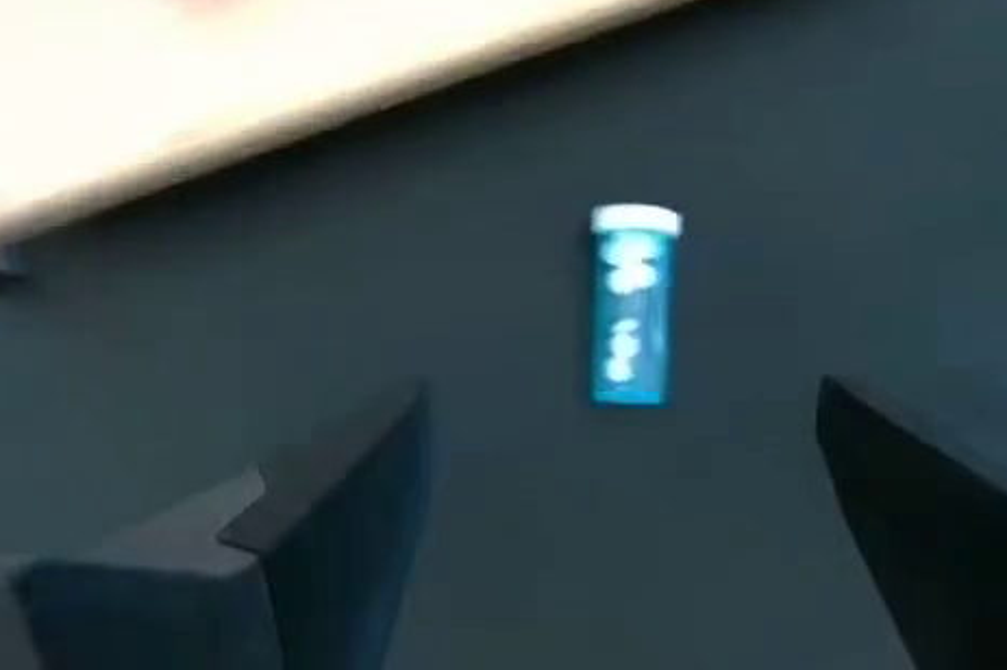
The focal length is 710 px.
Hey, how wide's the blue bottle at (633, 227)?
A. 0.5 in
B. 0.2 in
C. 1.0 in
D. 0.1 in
C.
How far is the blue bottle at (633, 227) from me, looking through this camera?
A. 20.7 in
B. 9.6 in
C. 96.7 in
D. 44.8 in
B.
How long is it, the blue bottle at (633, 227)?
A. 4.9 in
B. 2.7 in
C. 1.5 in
B.
